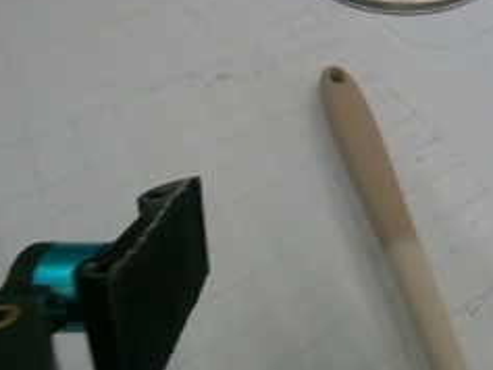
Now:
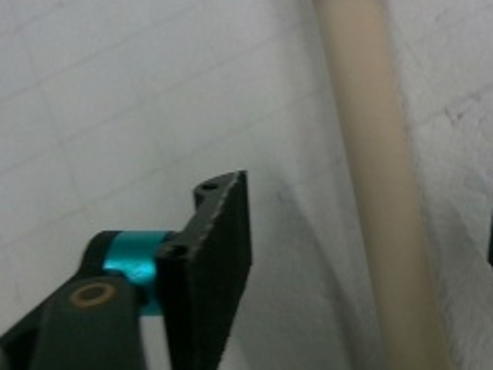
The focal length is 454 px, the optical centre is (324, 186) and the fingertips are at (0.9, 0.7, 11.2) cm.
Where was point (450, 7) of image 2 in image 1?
[456, 244]
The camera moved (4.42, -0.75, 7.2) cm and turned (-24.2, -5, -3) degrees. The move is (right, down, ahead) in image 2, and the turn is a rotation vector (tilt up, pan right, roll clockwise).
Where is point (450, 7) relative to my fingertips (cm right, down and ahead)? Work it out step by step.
Match in image 1: (456, 244)
Lens distortion: small
Corrected for the turn = (456, 244) rotated by (24.2, 5, 3) degrees = (508, 55)
Disparity in x = 508 - 450 = 58 px
Pixels from centre = 508 - 324 = 184 px
Depth = (focal length · move right - pixels from centre · move ahead) / disparity = (454 · 4.42 - 184 · 7.2) / 58 = (2006.68 - 1324.8) / 58 = 681.88 / 58 = 11.8 cm
Right of the camera = (x - centre x) · depth / focal length = (450 - 324) · 11.8 / 454 = 3.3 cm
Down from the camera = (y - centre y) · depth / focal length = (7 - 186) · 11.8 / 454 = -4.7 cm
From the fingertips = (right, down, depth) - fingertips = (3.3, -4.7, 11.8) - (0.9, 0.7, 11.2) = (2.4, -5.4, 0.6) cm
Between the fingers? no
